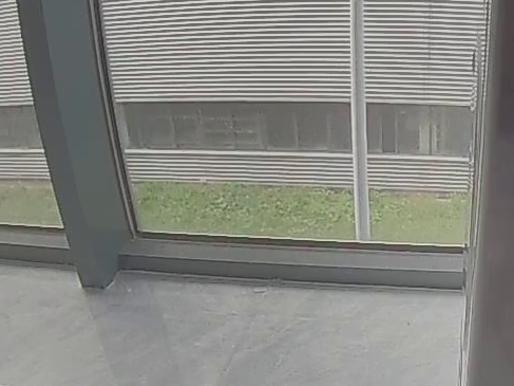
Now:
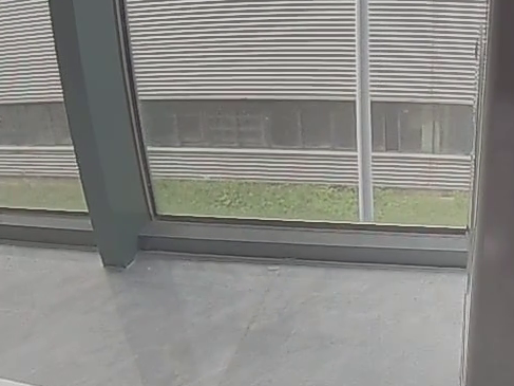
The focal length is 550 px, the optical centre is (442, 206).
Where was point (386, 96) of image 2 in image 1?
[382, 100]
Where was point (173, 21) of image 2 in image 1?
[167, 26]
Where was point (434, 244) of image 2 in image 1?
[430, 264]
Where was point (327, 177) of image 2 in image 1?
[323, 180]
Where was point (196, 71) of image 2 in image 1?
[190, 75]
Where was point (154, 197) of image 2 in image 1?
[135, 213]
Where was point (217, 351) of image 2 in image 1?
[200, 383]
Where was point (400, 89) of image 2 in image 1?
[396, 94]
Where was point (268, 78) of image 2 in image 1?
[253, 90]
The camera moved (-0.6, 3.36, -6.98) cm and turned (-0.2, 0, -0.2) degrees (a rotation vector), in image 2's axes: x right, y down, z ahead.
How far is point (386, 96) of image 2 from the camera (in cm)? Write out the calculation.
Match in image 1: (382, 100)
Lens distortion: small
With the camera's turn undone = (382, 100) rotated by (0.2, 0, 0.2) degrees = (382, 98)
Disparity in x = 382 - 386 = -4 px, too small to triangulate
Depth by eye: about 112.1 cm
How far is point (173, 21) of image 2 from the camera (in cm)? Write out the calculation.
Match in image 1: (167, 26)
Lens distortion: too large to triangulate
Depth by eye: about 106.5 cm
